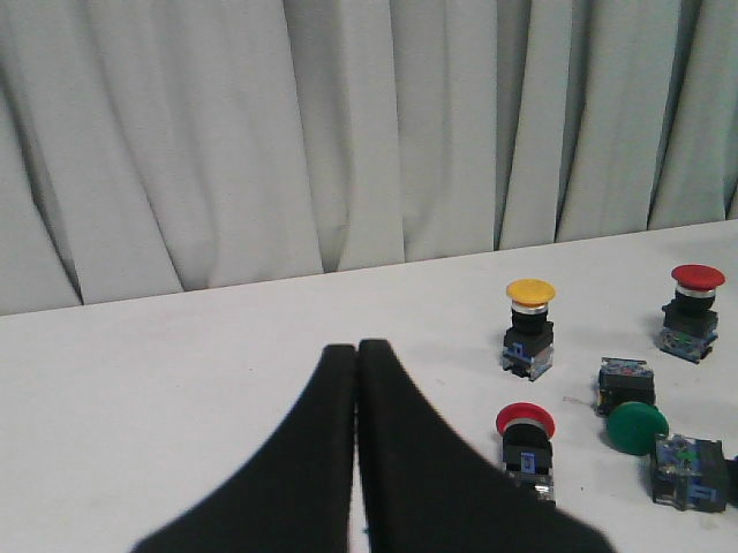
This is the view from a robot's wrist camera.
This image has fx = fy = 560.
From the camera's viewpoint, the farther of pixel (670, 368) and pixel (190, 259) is pixel (190, 259).
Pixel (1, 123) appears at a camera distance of twenty-two inches.
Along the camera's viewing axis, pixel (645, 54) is twenty-five inches out.
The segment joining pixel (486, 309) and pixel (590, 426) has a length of seven inches.
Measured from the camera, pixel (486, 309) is twenty-three inches away.
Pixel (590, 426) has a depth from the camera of sixteen inches.
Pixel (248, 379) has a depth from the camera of nineteen inches.
